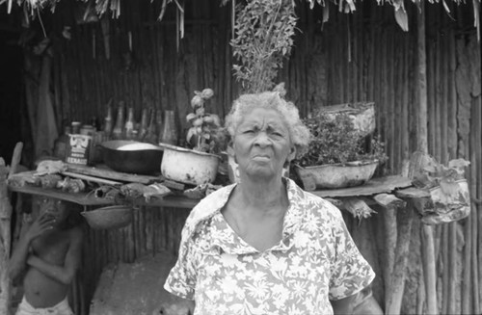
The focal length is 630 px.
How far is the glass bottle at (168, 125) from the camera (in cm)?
491.4
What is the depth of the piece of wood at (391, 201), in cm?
401.2
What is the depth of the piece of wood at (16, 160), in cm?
450.8
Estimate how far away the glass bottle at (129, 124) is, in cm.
503.1
